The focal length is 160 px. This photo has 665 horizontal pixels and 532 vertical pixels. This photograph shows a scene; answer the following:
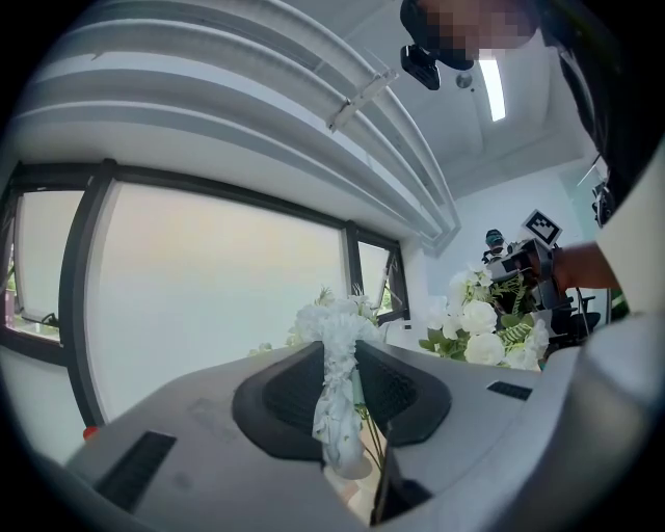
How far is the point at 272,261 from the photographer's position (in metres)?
0.871

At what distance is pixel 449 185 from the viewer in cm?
184.8

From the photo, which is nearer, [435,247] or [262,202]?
[262,202]

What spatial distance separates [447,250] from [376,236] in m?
1.249

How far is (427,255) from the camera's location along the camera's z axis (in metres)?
1.857

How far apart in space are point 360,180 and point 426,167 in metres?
0.492

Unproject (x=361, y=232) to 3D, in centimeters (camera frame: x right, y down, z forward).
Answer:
(24.1, -29.5, 134.0)

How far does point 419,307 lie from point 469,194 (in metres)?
1.730

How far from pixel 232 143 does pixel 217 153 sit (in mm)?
87

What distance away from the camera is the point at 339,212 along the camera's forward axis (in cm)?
111.6

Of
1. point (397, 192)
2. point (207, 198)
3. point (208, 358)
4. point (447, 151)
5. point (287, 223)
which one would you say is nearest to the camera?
point (208, 358)

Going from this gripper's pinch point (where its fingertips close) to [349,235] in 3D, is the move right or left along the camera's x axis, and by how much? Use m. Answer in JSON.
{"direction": "right", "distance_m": 0.123}

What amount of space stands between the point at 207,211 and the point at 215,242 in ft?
0.580

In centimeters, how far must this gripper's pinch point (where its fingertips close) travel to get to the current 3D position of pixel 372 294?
156.0

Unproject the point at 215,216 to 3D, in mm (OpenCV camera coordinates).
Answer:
(-616, -258, 688)

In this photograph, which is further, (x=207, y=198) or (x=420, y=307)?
(x=420, y=307)

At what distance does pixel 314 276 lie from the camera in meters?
1.042

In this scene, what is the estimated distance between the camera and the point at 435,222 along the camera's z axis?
1811mm

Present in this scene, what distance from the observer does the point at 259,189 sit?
30.67 inches

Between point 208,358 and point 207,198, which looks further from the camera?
point 207,198

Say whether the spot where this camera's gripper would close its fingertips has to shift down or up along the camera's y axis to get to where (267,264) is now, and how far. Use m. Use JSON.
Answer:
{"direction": "up", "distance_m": 0.062}

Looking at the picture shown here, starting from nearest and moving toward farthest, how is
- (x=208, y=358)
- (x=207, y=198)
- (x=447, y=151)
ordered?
(x=208, y=358) < (x=207, y=198) < (x=447, y=151)

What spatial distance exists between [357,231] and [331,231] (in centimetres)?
24.0

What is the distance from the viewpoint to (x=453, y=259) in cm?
185.0

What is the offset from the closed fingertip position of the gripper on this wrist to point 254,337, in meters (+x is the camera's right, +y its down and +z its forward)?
(-0.420, 0.317, 0.612)

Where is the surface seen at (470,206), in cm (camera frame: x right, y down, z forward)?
(187.5, -82.1, 167.3)

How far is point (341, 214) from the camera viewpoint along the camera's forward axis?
3.757 feet
